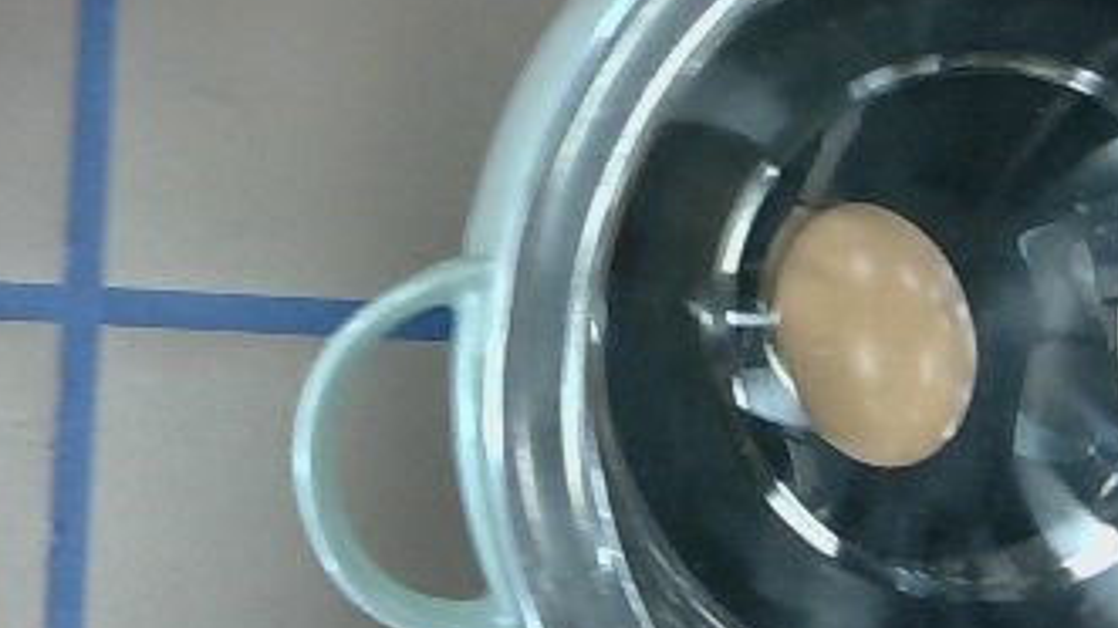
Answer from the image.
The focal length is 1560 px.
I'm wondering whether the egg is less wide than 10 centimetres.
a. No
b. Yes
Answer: b.
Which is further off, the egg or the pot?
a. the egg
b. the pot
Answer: a.
